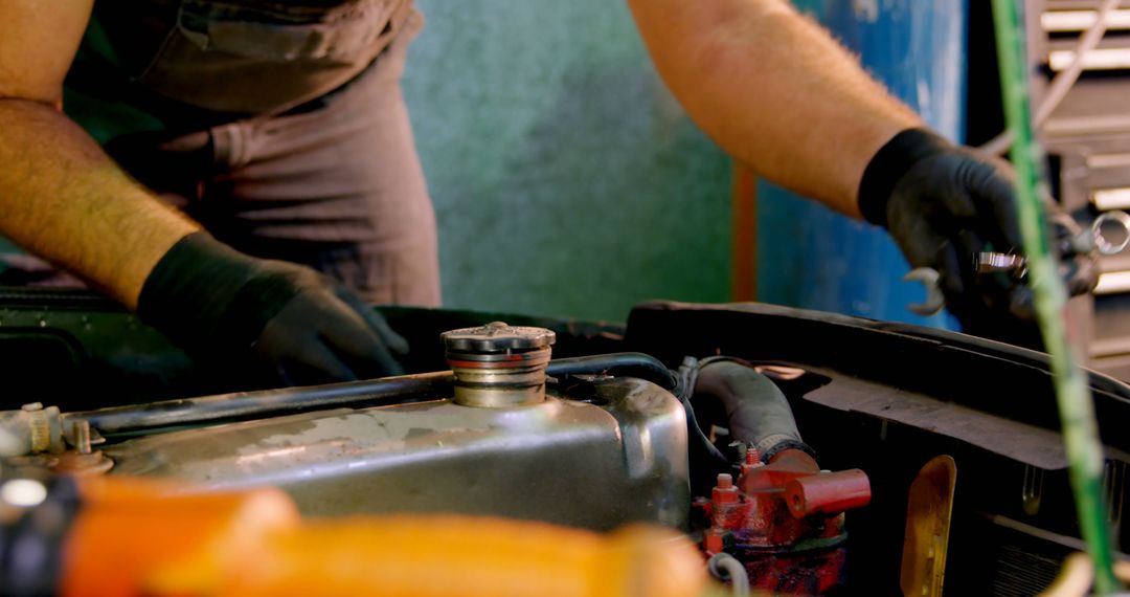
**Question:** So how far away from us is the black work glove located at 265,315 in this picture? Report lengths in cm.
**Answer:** 106.1 cm or so.

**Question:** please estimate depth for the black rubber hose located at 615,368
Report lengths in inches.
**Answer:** It's 36.1 in away.

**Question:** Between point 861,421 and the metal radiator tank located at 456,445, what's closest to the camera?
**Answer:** The metal radiator tank located at 456,445 is nearer the lens.

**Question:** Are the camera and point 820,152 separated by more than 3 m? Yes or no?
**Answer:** No.

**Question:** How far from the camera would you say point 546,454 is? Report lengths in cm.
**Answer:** I'd estimate 80.1 cm.

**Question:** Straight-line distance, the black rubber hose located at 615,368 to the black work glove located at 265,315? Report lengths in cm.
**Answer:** About 29.1 cm apart.

